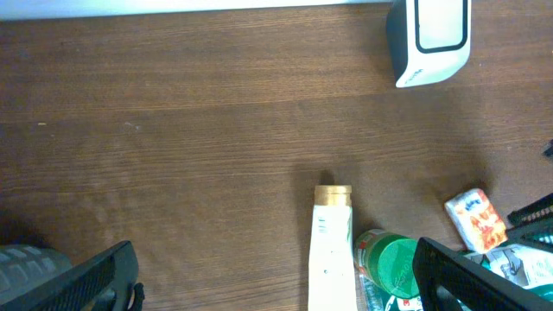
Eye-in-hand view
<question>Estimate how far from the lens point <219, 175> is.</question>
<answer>39.0 centimeters.</answer>
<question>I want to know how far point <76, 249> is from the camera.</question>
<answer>36.4 centimeters.</answer>
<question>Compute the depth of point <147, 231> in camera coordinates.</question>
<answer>37.4 centimeters.</answer>
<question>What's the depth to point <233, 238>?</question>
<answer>38.1 centimeters.</answer>
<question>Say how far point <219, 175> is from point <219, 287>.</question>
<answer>14.8 centimeters.</answer>
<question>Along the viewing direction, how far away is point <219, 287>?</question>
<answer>37.1 centimeters.</answer>
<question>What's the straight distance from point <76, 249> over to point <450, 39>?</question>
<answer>56.3 centimeters.</answer>
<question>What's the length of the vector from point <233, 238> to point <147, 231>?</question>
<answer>11.6 centimeters.</answer>
